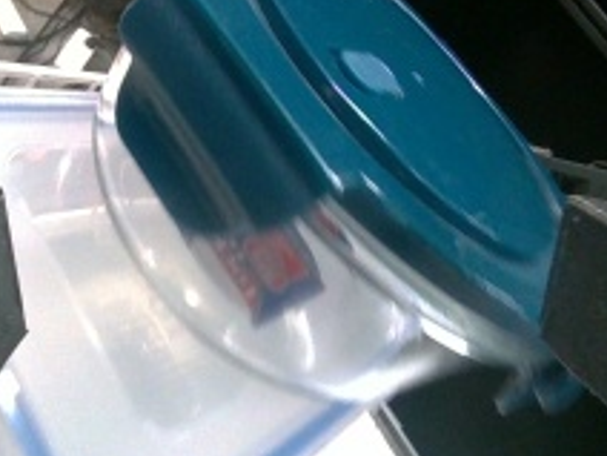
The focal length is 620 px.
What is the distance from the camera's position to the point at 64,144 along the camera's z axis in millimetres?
167

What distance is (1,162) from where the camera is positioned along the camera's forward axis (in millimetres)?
150

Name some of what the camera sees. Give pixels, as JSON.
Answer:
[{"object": "bowl", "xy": [319, 167]}]

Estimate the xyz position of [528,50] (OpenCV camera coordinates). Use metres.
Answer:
(0.409, -0.326, 1.193)

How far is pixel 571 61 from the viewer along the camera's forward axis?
1.160 meters

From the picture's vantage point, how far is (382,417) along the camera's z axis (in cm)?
66.3

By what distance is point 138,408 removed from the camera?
5.65 inches

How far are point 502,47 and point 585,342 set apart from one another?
3.996 ft

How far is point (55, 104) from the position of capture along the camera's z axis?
169mm

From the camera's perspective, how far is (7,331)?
94 mm

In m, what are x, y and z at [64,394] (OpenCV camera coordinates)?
(-0.053, 0.037, 0.132)

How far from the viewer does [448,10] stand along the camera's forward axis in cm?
125.2
